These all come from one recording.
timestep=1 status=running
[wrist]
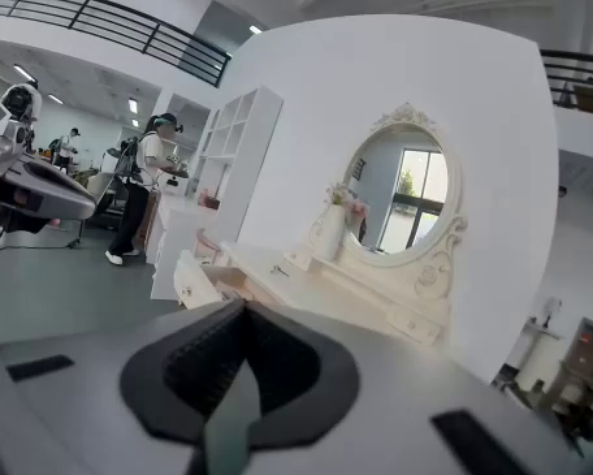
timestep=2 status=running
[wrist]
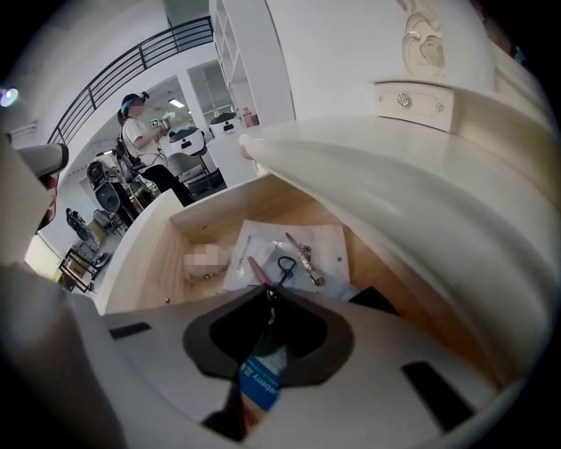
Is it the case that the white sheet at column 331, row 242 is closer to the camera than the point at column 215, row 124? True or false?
true
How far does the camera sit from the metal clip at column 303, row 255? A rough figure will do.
about 16 cm
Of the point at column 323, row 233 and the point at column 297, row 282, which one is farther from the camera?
the point at column 323, row 233
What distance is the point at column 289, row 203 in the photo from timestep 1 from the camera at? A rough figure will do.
about 124 cm
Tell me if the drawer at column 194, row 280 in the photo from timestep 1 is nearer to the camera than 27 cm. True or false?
false
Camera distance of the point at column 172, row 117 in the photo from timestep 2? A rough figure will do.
about 212 cm
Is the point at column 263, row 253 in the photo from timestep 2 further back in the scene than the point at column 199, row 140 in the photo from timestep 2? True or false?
false
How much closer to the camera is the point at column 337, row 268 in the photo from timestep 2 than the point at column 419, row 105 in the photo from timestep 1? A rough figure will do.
58 cm
